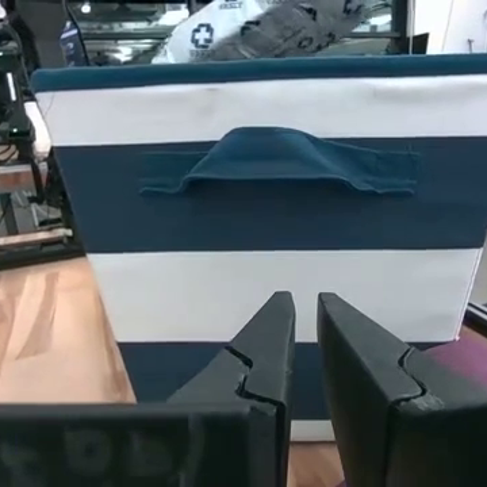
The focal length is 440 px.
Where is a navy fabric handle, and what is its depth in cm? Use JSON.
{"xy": [261, 154], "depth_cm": 21.3}
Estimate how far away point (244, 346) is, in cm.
7.6
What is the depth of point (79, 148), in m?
0.24
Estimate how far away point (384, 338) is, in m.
0.08
